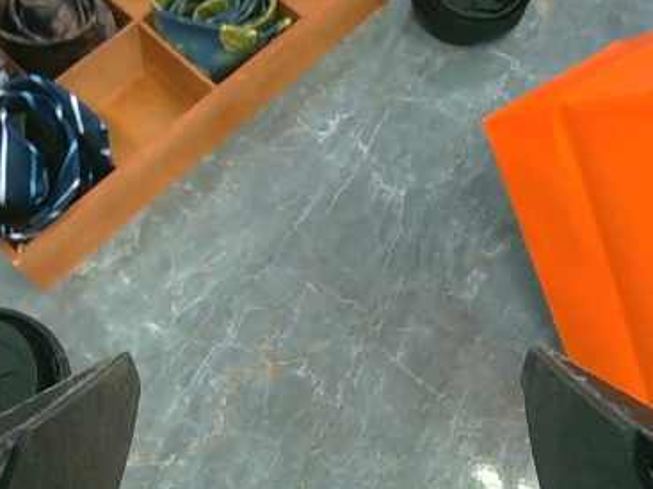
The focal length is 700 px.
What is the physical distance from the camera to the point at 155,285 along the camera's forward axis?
0.469m

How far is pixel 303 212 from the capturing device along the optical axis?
0.489m

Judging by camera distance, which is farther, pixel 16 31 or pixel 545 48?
pixel 545 48

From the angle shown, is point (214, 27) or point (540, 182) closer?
point (540, 182)

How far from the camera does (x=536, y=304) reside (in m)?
0.460

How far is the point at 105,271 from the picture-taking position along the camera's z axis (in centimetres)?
47.3

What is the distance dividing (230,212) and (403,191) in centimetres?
12.2

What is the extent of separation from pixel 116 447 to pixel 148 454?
31.1 centimetres

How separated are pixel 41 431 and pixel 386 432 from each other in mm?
347

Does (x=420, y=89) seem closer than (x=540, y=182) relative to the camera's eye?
No

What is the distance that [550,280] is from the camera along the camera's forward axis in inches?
15.36

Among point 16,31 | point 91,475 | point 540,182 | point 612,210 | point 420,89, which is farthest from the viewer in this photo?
point 420,89

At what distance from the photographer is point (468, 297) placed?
0.463m

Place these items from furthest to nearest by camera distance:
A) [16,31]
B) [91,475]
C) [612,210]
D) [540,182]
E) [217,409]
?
[16,31]
[217,409]
[540,182]
[612,210]
[91,475]

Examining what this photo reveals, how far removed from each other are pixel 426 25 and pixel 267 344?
0.272 metres

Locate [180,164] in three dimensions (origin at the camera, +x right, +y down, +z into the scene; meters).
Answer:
(-0.102, -0.055, 0.491)

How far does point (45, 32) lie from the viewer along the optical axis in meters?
0.476

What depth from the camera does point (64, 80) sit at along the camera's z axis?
1.583 feet

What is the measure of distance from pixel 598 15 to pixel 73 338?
0.465 m

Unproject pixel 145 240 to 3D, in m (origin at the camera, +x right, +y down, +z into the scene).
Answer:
(-0.125, -0.002, 0.482)

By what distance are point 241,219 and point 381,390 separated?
15.3 cm

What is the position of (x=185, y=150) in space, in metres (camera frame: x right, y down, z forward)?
(-0.097, -0.064, 0.486)

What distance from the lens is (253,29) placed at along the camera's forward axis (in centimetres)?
48.6
